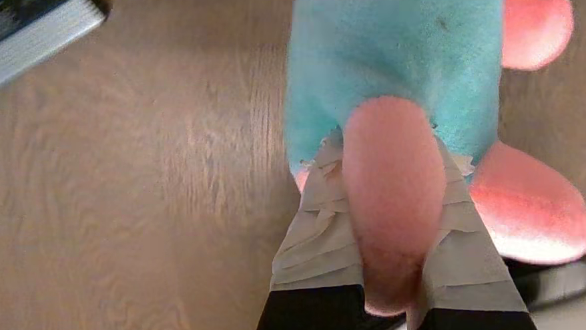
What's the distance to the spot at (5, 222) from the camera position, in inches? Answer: approx. 24.0 in
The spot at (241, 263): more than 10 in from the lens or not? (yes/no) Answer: yes
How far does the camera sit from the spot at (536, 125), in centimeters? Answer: approx. 78.2 cm
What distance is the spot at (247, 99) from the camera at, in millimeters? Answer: approx. 603 mm
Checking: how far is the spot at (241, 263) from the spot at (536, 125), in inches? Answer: approx. 23.8 in
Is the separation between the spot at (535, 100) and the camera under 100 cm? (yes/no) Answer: yes
